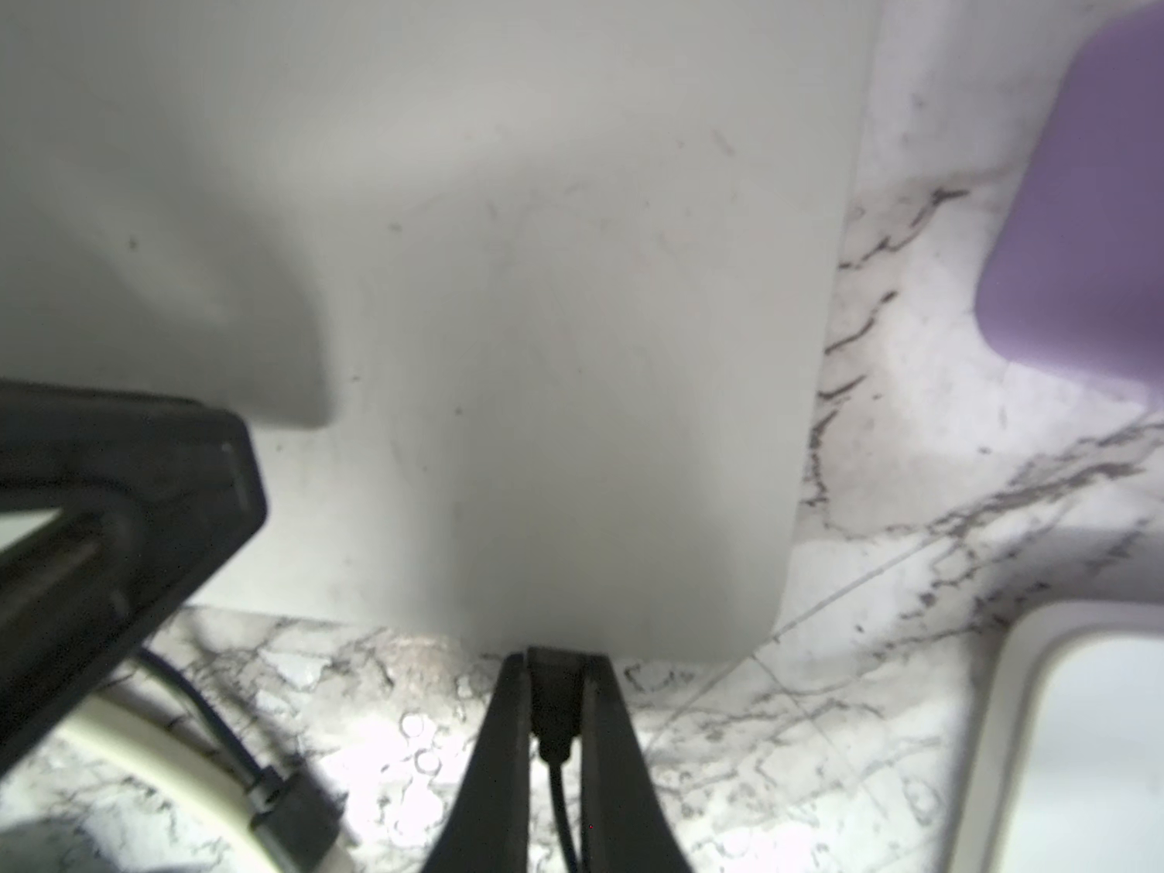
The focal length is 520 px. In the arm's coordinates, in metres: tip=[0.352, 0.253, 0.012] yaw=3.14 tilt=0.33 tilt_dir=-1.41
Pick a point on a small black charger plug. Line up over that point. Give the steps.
Small black charger plug: at (554, 696)
Spot straight below the gripper: (561, 692)
Offset right in the image ~ -0.001 m
Offset up in the image ~ 0.003 m
Image right, in the arm's axes = (cos(yaw), sin(yaw)) = (cos(3.14), sin(3.14)) = (-1.000, 0.002)
Image up, in the arm's axes = (-sin(yaw), cos(yaw)) = (-0.002, -1.000)
Move = offset right * image right + offset up * image up = -0.001 * (-1.000, 0.002) + 0.003 * (-0.002, -1.000) = (0.001, -0.003) m
Target = tip + move = (0.352, 0.253) + (0.001, -0.003) = (0.353, 0.250) m
Distance to move = sqrt(0.001**2 + (-0.003)**2) = 0.003 m
Lined up already (within 0.02 m)? 0.003 < 0.02, so yes
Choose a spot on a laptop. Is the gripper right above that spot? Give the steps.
Laptop: at (475, 186)
Spot straight below the gripper: (561, 692)
Offset right in the image ~ -0.012 m
Offset up in the image ~ 0.080 m
Image right, in the arm's axes = (cos(yaw), sin(yaw)) = (cos(3.14), sin(3.14)) = (-1.000, 0.002)
Image up, in the arm's axes = (-sin(yaw), cos(yaw)) = (-0.002, -1.000)
Move = offset right * image right + offset up * image up = -0.012 * (-1.000, 0.002) + 0.080 * (-0.002, -1.000) = (0.012, -0.080) m
Target = tip + move = (0.352, 0.253) + (0.012, -0.080) = (0.364, 0.173) m
Distance to move = sqrt(0.012**2 + (-0.080)**2) = 0.081 m
Lined up (within 0.02 m)? 0.081 >= 0.02, so no
